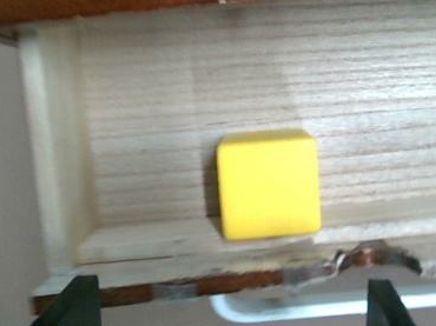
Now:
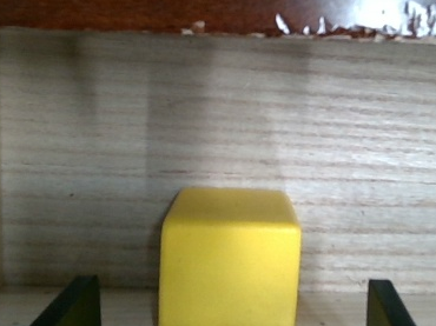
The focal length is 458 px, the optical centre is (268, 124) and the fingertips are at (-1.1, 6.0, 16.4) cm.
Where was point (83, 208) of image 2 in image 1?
[153, 160]
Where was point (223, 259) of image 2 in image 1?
[262, 167]
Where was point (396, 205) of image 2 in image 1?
[391, 129]
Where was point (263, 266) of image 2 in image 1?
[291, 169]
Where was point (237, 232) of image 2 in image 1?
[269, 146]
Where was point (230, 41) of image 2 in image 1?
[248, 17]
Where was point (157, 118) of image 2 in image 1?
[200, 84]
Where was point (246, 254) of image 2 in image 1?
[278, 161]
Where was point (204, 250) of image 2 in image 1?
[248, 162]
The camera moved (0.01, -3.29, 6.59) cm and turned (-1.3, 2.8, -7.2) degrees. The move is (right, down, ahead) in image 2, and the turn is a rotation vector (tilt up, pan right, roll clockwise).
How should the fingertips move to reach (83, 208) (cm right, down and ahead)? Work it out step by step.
Same point in image 1: (153, 160)
Lens distortion: small
Without the rotation = (153, 160) rotated by (1.3, -2.8, 7.2) degrees = (126, 134)
Disparity in y = 134 - 208 = -74 px
Pixels from centre = 134 - 124 = 10 px
Depth = (focal length * move down - pixels from centre * move ahead) / disparity = (458 * (-3.29) - 10 * 6.59) / (-74) = (-1506.82 - 65.9) / (-74) = -1572.72 / (-74) = 21.3 cm
Right of the camera = (x - centre x) * depth / focal length = (83 - 268) * 21.3 / 458 = -8.6 cm
Down from the camera = (y - centre y) * depth / focal length = (208 - 124) * 21.3 / 458 = 3.9 cm
Offset = (right, down, depth) - fingertips = (-8.6, 3.9, 21.3) - (-1.1, 6.0, 16.4) = (-7.5, -2.1, 4.9) cm
Would closing now pinch that exact spot? no
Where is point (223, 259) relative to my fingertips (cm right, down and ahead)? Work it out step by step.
Same point in image 1: (262, 167)
Lens distortion: small
Without the rotation = (262, 167) rotated by (1.3, -2.8, 7.2) degrees = (235, 154)
Disparity in y = 154 - 259 = -105 px
Pixels from centre = 154 - 124 = 30 px
Depth = (focal length * move down - pixels from centre * move ahead) / disparity = (458 * (-3.29) - 30 * 6.59) / (-105) = (-1506.82 - 197.7) / (-105) = -1704.52 / (-105) = 16.2 cm
Right of the camera = (x - centre x) * depth / focal length = (223 - 268) * 16.2 / 458 = -1.6 cm
Down from the camera = (y - centre y) * depth / focal length = (259 - 124) * 16.2 / 458 = 4.8 cm
Offset = (right, down, depth) - fingertips = (-1.6, 4.8, 16.2) - (-1.1, 6.0, 16.4) = (-0.5, -1.2, -0.2) cm
Would closing now pinch that exact spot? maybe
